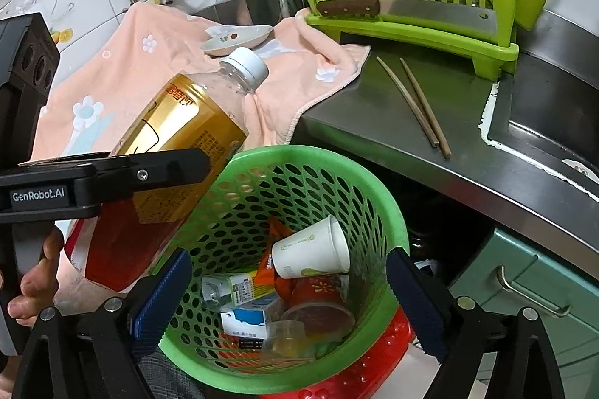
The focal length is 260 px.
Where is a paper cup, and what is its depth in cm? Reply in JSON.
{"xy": [313, 251], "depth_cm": 30.6}
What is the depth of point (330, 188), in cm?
31.2
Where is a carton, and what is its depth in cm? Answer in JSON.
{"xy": [245, 319], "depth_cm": 28.7}
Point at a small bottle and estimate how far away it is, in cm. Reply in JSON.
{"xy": [228, 285], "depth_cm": 29.6}
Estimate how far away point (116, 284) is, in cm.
13.3
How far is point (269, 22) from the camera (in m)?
0.652
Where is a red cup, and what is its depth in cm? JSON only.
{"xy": [317, 302], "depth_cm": 27.6}
